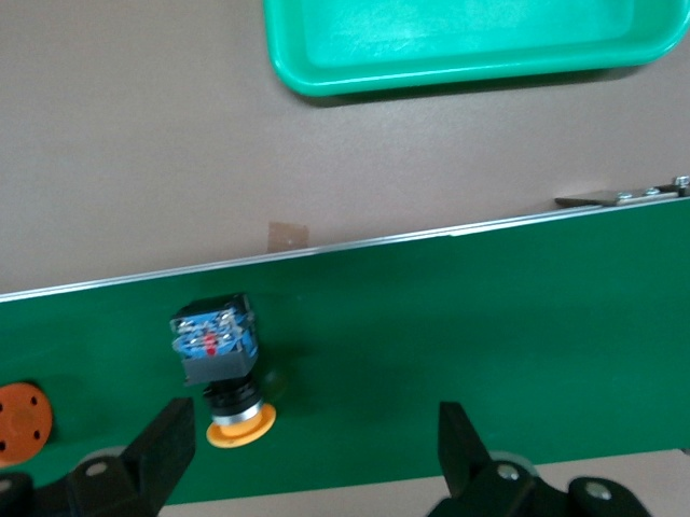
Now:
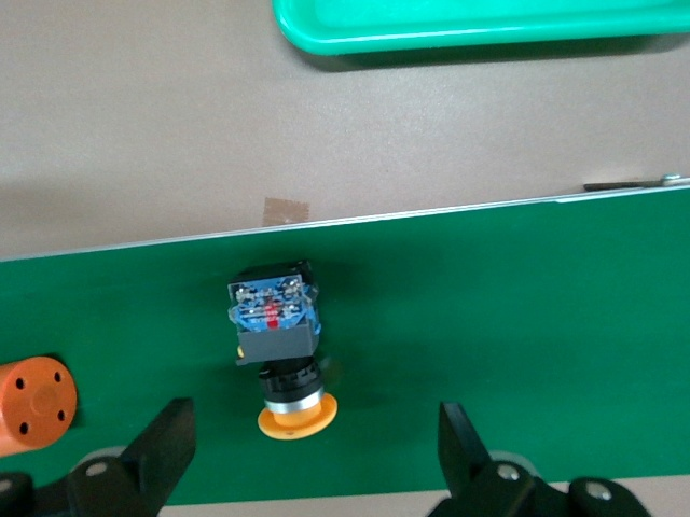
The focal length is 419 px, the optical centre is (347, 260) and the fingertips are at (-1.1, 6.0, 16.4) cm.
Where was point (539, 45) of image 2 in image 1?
[509, 77]
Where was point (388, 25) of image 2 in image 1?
[373, 64]
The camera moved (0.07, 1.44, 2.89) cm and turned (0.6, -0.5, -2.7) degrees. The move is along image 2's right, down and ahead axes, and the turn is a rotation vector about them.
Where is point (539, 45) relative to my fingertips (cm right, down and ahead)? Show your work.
In image 1: (509, 77)
Lens distortion: small
With the camera's turn undone = (509, 77) rotated by (-0.6, 0.5, 2.7) degrees = (521, 89)
Shift in y = 89 − 45 = 44 px
Pixels from centre = 89 − 260 = -171 px
Depth = (focal length × move down − pixels from centre × move ahead) ÷ shift = (419 × 1.44 − (-171) × 2.89) ÷ 44 = (603.36 − (-494.19)) ÷ 44 = 1097.55 ÷ 44 = 24.9 cm
Right of the camera ≈ 11.6 cm
Down from the camera ≈ -12.9 cm
From the fingertips = (right, down, depth) − fingertips = (11.6, -12.9, 24.9) − (-1.1, 6.0, 16.4) = (12.7, -18.9, 8.5) cm
Would closing now pinch that exact spot? no
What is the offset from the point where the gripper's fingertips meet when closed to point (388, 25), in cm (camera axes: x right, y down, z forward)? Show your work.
In image 1: (373, 64)
Lens distortion: small
With the camera's turn undone = (373, 64) rotated by (-0.6, 0.5, 2.7) degrees = (386, 71)
Shift in y = 71 − 25 = 46 px
Pixels from centre = 71 − 260 = -189 px
Depth = (focal length × move down − pixels from centre × move ahead) ÷ shift = (419 × 1.44 − (-189) × 2.89) ÷ 46 = (603.36 − (-546.21)) ÷ 46 = 1149.57 ÷ 46 = 25.0 cm
Right of the camera ≈ 2.5 cm
Down from the camera ≈ -14.2 cm
From the fingertips = (right, down, depth) − fingertips = (2.5, -14.2, 25.0) − (-1.1, 6.0, 16.4) = (3.6, -20.2, 8.6) cm
Would closing now pinch that exact spot? no
